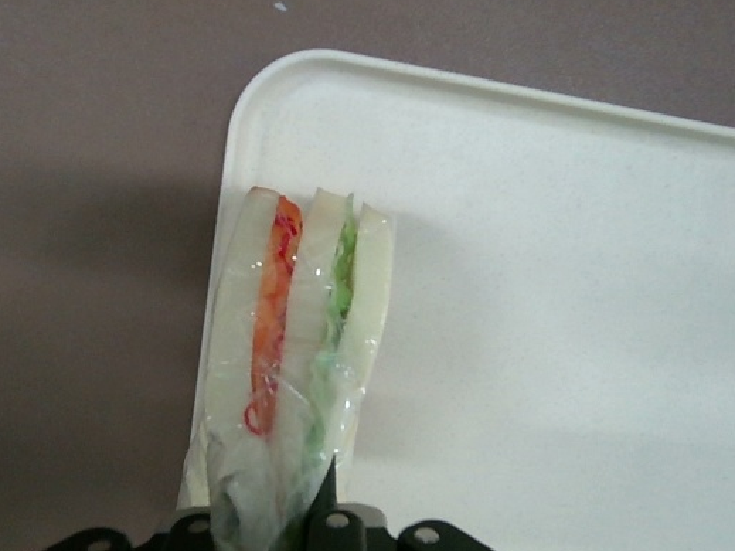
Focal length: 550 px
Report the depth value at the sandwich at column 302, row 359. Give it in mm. about 136 mm
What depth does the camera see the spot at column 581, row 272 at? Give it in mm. about 222 mm
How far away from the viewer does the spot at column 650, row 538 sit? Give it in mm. about 242 mm
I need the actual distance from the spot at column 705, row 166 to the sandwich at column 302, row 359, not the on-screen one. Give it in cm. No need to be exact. about 18 cm
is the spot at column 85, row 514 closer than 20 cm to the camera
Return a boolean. false
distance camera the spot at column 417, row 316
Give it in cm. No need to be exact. about 22 cm
